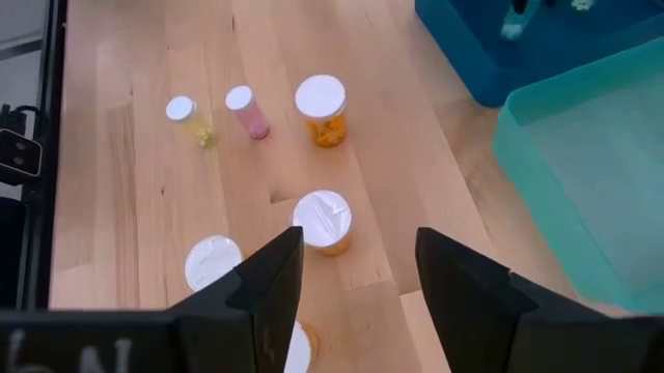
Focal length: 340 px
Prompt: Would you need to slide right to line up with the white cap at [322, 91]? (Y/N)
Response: N.

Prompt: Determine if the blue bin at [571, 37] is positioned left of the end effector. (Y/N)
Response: N.

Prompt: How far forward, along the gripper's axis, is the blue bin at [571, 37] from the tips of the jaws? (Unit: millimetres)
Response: 311 millimetres along the approach axis.

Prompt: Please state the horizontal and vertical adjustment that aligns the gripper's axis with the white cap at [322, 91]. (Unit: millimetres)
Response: Move the gripper 20 millimetres left and 29 millimetres up.

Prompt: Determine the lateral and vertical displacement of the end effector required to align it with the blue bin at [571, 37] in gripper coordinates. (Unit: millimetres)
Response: To center the blue bin at [571, 37] on the tool axis, the gripper moves 254 millimetres right and 81 millimetres up.

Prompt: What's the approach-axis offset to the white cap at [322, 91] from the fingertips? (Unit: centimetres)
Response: 21.7 centimetres or so.

